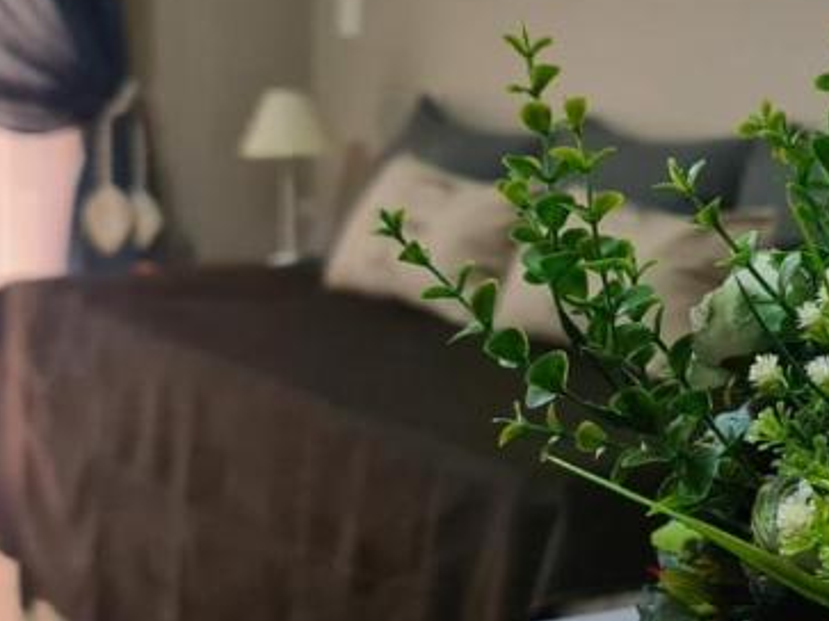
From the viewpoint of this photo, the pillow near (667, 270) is 4.9m away.
